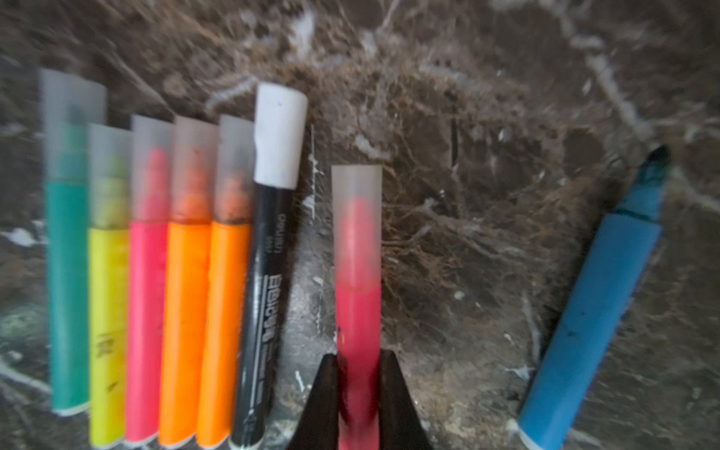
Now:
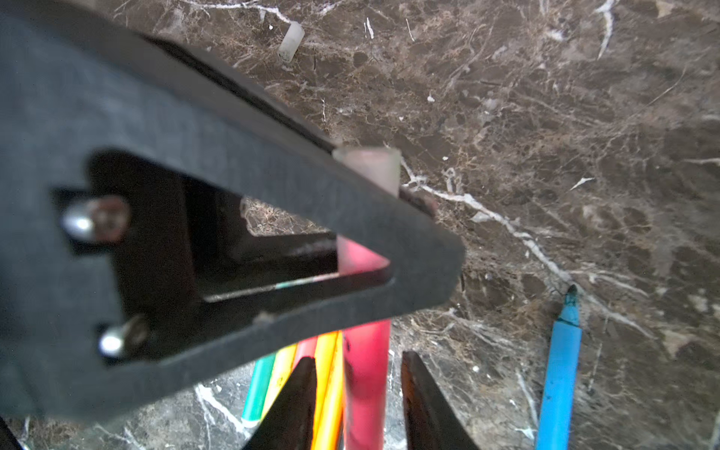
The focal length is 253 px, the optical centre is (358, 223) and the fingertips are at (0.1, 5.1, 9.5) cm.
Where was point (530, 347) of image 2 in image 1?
[552, 257]
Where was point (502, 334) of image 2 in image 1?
[511, 240]
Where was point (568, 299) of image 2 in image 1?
[650, 174]
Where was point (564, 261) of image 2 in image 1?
[651, 100]
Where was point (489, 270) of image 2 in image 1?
[508, 122]
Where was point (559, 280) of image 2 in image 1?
[632, 139]
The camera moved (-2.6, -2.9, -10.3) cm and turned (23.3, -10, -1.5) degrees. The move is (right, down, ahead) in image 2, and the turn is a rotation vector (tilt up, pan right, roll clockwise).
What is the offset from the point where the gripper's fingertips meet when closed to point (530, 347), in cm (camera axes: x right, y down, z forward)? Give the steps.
Match in image 1: (552, 257)
Lens distortion: small
Without the rotation = (552, 257) rotated by (-23.3, 10, 1.5) degrees = (679, 403)
Shift in x = 679 - 530 = 149 px
Pixels from centre = 679 - 358 = 321 px
Depth = (focal length · move right - pixels from centre · move ahead) / shift = (253 · (-2.6) - 321 · (-10.3)) / 149 = (-657.8 - (-3306.3)) / 149 = 2648.5 / 149 = 17.8 cm
Right of the camera ≈ 12.1 cm
Down from the camera ≈ 8.2 cm
From the fingertips = (right, down, depth) - fingertips = (12.1, 8.2, 17.8) - (0.1, 5.1, 9.5) = (12.0, 3.1, 8.3) cm
Between the fingers? no
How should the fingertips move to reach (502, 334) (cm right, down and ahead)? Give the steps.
Match in image 1: (511, 240)
Lens distortion: small
Without the rotation = (511, 240) rotated by (-23.3, 10, 1.5) degrees = (605, 371)
Shift in x = 605 - 502 = 103 px
Pixels from centre = 605 - 358 = 247 px
Depth = (focal length · move right - pixels from centre · move ahead) / shift = (253 · (-2.6) - 247 · (-10.3)) / 103 = (-657.8 - (-2544.1)) / 103 = 1886.3 / 103 = 18.3 cm
Right of the camera ≈ 10.5 cm
Down from the camera ≈ 7.5 cm
From the fingertips = (right, down, depth) - fingertips = (10.5, 7.5, 18.3) - (0.1, 5.1, 9.5) = (10.4, 2.4, 8.8) cm
Between the fingers? no
